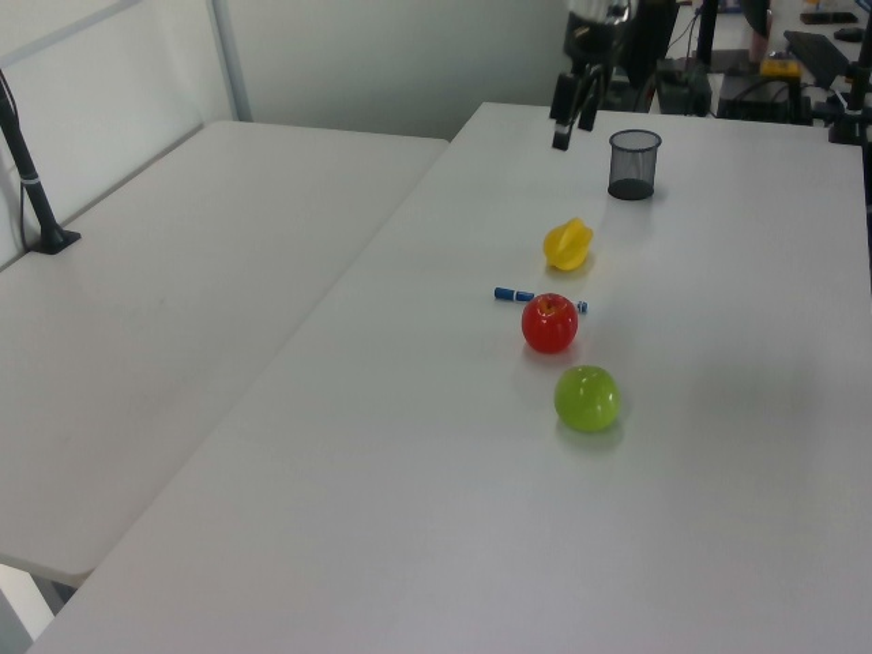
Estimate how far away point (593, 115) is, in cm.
115.1
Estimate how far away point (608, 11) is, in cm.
99.5
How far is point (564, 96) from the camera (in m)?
1.038
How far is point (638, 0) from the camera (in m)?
1.007
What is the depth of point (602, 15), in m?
0.998
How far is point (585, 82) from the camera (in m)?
1.055
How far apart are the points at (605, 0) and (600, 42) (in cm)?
5.2
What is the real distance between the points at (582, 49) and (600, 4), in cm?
5.9
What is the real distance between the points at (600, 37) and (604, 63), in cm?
3.3
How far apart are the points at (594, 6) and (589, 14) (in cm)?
1.1
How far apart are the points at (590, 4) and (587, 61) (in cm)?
6.9
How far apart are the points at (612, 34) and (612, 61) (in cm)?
3.6
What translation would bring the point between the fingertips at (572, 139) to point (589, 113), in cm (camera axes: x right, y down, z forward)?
2.5, -4.0, 1.7
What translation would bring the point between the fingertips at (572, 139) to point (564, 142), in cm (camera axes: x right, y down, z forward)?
-1.8, 1.4, -4.6
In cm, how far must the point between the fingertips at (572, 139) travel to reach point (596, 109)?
5.6
